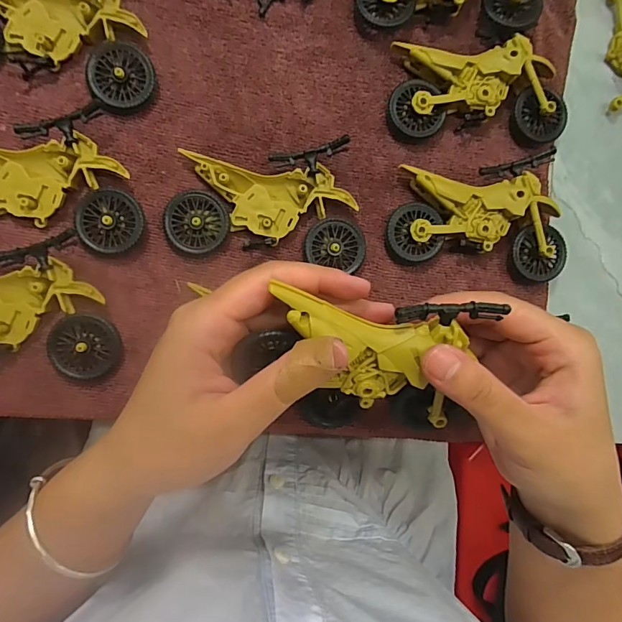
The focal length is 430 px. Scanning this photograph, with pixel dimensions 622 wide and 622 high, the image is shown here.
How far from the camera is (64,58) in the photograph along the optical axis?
24.5cm

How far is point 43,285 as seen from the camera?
237mm

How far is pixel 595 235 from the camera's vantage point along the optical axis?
30.6 centimetres

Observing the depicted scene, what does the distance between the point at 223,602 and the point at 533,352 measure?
0.186 m

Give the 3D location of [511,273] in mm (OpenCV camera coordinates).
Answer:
(134, -25, 288)

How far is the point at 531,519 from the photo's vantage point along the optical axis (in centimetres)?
22.0

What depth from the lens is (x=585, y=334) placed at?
0.186m

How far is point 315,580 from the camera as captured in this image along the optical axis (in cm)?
24.3

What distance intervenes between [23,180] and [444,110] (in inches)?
9.95

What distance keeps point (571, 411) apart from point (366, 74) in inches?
8.97

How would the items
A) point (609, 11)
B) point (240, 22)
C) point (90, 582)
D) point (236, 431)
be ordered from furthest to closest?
1. point (609, 11)
2. point (240, 22)
3. point (90, 582)
4. point (236, 431)

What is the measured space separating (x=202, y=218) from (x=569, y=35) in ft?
0.928

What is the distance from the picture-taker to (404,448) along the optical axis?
1.377 feet

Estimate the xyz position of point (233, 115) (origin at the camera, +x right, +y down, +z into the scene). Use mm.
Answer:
(-47, -120, 263)

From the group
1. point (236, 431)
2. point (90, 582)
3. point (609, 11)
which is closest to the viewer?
point (236, 431)

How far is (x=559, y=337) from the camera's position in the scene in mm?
185

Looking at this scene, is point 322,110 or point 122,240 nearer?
point 122,240

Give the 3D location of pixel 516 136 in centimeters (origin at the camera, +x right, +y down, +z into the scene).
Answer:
(13.7, -11.7, 28.8)

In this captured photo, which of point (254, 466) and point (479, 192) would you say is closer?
point (479, 192)

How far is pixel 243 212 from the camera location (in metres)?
0.258

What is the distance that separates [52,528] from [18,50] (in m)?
0.253

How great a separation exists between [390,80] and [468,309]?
17.6 centimetres

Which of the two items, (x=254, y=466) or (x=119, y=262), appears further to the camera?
(x=254, y=466)
